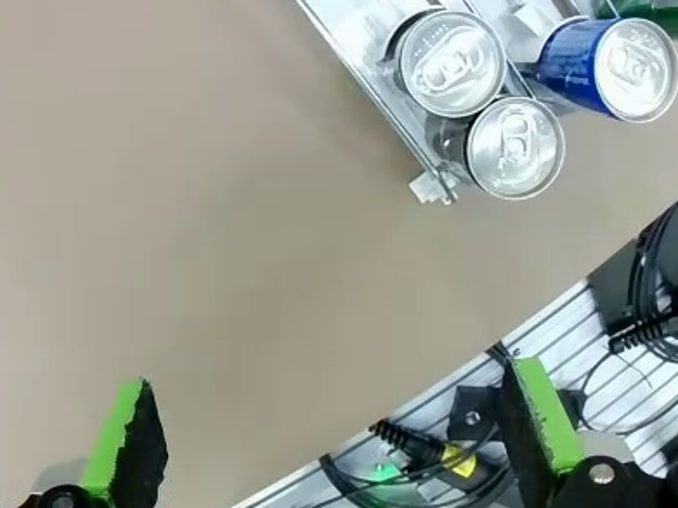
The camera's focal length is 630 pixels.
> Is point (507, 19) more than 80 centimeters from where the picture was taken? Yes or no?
No.
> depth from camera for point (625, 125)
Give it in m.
It's about 0.429 meters away.
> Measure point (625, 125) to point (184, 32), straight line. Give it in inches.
Best guess: 12.7 inches.
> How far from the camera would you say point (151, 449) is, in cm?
Depth: 13.3 centimeters.
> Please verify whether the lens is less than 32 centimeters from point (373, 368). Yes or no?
No.
